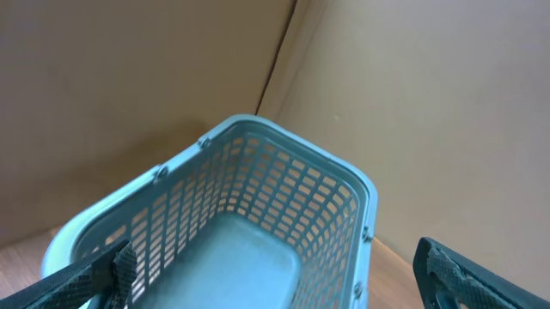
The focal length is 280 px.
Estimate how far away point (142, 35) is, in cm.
45.0
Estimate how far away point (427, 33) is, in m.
0.64
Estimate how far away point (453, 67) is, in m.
0.63
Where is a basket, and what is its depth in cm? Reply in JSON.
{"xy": [243, 218], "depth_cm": 66.5}
